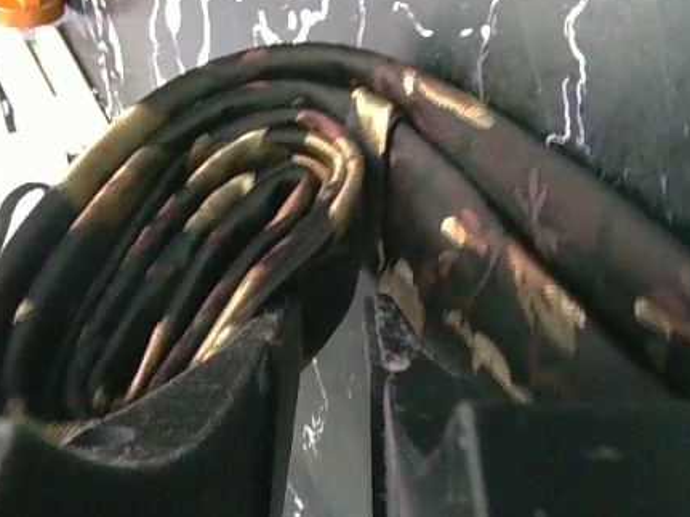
farther from camera (the point at x=641, y=389 vs the point at x=188, y=226) ... point at x=188, y=226
the point at x=394, y=391 or the point at x=505, y=199 nearer camera ... point at x=394, y=391
additional distance the point at x=191, y=36 beyond the point at x=12, y=335 (centimetres) ... 12.2
lens-to-point at x=396, y=324 distance (centimetres) ... 12.3
